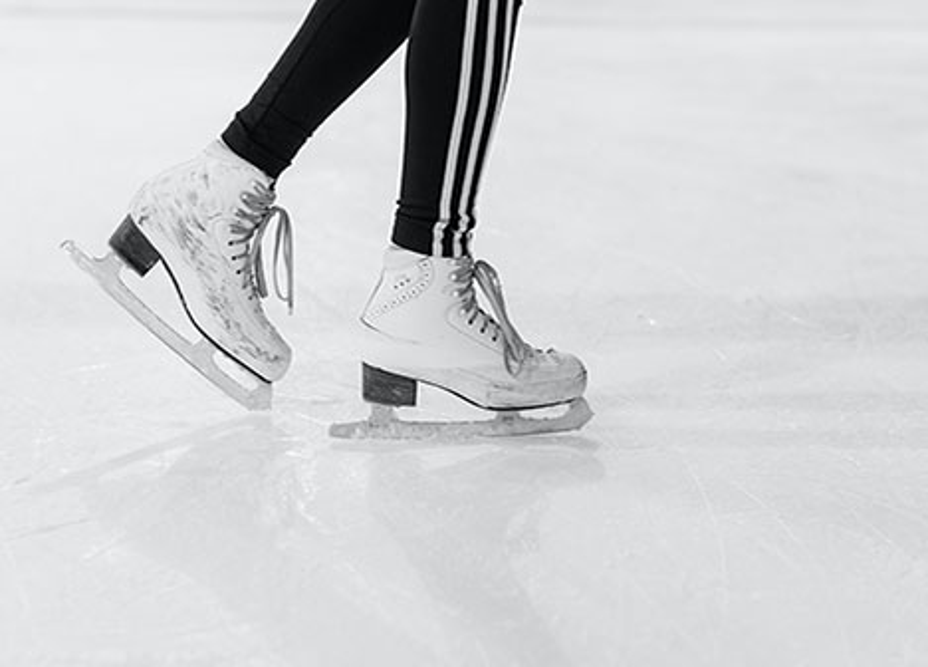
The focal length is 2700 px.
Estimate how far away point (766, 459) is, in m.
2.652
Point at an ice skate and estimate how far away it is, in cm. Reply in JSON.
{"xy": [207, 266], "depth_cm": 269.7}
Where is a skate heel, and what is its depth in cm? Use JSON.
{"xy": [133, 247], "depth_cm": 272.5}
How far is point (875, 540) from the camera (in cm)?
243.3
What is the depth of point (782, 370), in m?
2.966
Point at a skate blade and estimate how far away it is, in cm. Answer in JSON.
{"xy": [461, 429], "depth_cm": 269.6}
